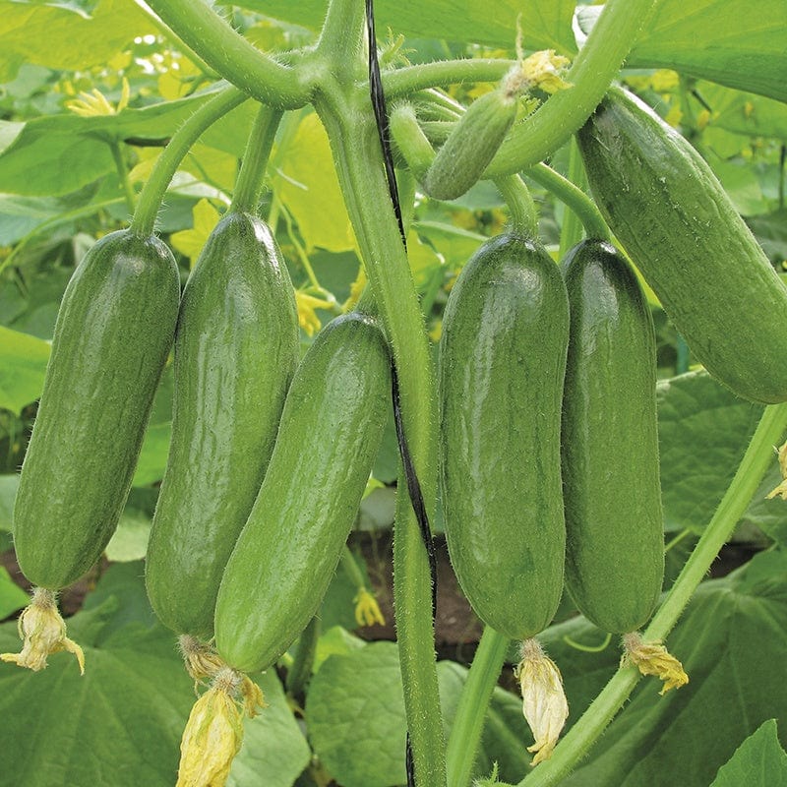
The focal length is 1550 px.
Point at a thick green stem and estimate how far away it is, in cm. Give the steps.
Position in the image: (177, 156)
Endpoints: (130, 227), (226, 88)
Size in the image = sqrt((226 - 130)^2 + (227 - 88)^2) = 169 px
True size ≈ 4.8 cm
Depth = focal length * true size / size in the image = 1550 * 4.8 / 169 = 44.0 cm
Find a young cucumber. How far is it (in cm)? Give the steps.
Position in the image: (219, 416)
Endpoints: (181, 632), (258, 218)
Size in the image = sqrt((258 - 181)^2 + (632 - 218)^2) = 421 px
True size ≈ 11.5 cm
Depth = focal length * true size / size in the image = 1550 * 11.5 / 421 = 42.3 cm
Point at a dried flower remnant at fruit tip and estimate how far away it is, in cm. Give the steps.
Position in the image: (541, 698)
Endpoints: (533, 638), (548, 758)
Size in the image = sqrt((548 - 533)^2 + (758 - 638)^2) = 121 px
True size ≈ 3.2 cm
Depth = focal length * true size / size in the image = 1550 * 3.2 / 121 = 41.0 cm
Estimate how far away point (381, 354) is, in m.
0.421
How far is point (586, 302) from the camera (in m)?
0.432
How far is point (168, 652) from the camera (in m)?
0.652
